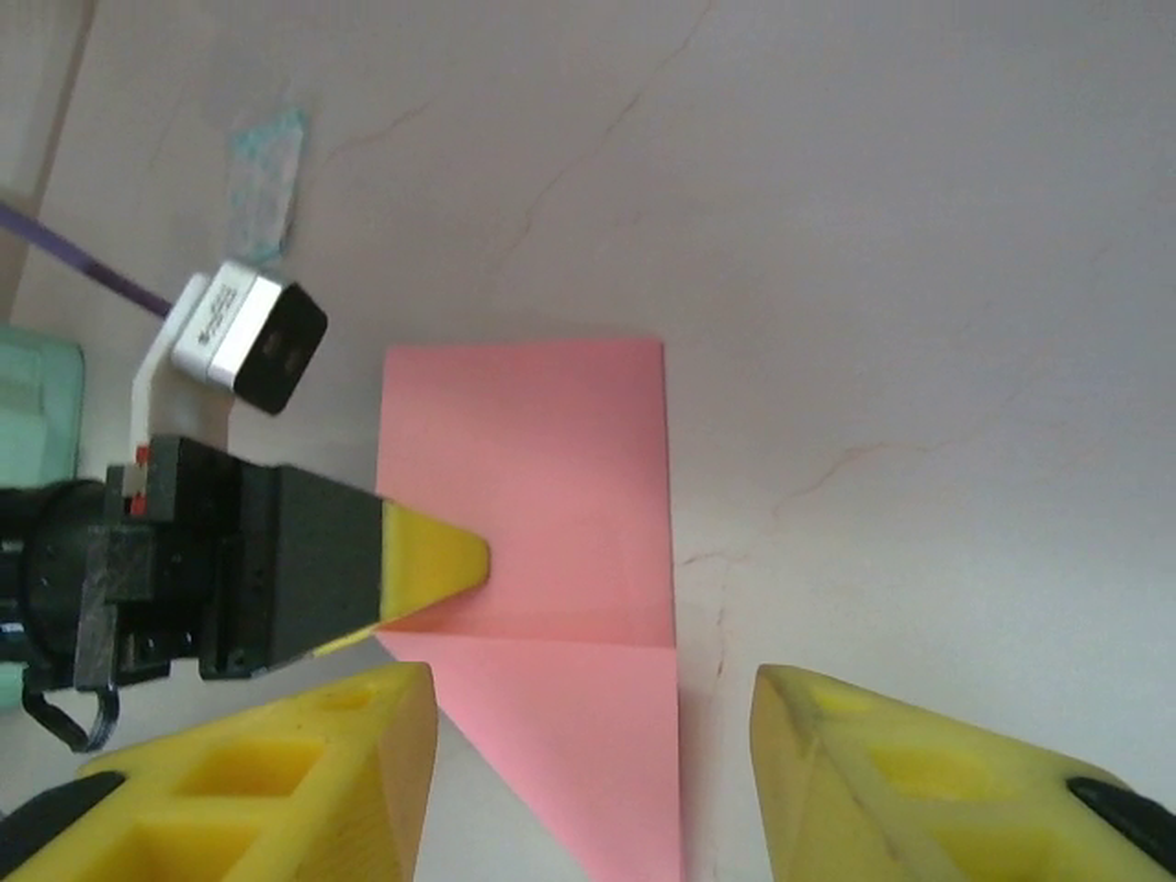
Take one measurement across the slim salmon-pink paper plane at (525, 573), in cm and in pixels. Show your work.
Real span ≈ 15.8 cm
Edges: (517, 346), (534, 812)
Span in the image = √((534 - 517)² + (812 - 346)²) = 466 px
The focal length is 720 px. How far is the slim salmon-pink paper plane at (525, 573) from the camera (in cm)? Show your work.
Distance = focal length · real span / span in the image = 720 · 15.8 / 466 = 24.4 cm
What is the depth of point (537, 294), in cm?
29.1
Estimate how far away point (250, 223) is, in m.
0.413
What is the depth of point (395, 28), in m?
0.382
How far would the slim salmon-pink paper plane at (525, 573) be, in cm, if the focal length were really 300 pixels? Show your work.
Distance = focal length · real span / span in the image = 300 · 15.8 / 466 = 10.2 cm
